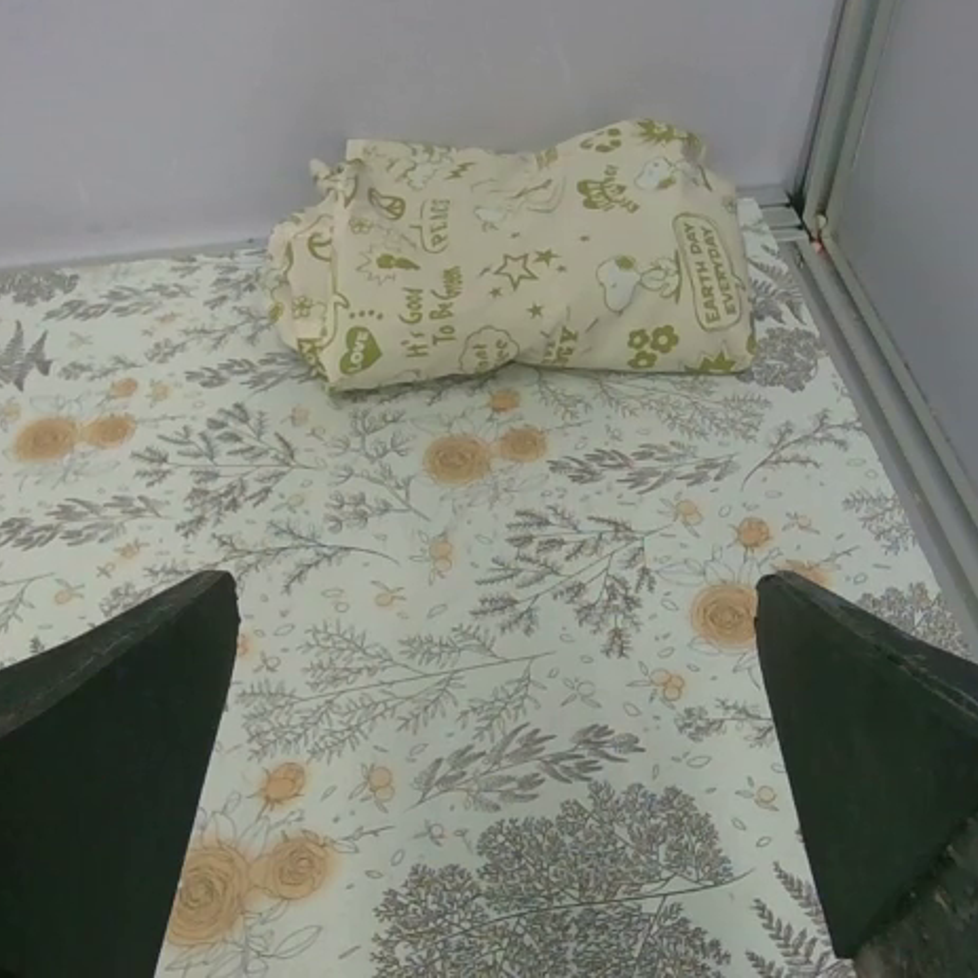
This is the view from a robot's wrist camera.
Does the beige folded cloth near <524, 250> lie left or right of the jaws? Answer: Right.
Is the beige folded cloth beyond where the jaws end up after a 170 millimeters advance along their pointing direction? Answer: yes
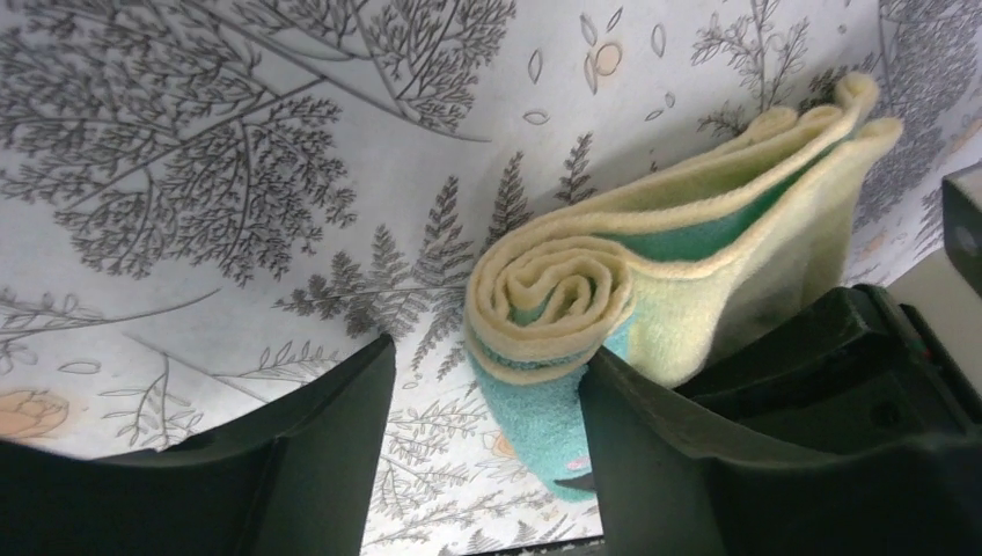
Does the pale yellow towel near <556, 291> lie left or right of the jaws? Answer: Right.
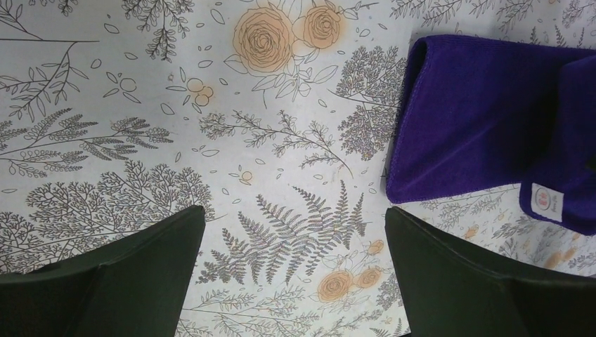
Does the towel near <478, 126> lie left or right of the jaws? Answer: Right.
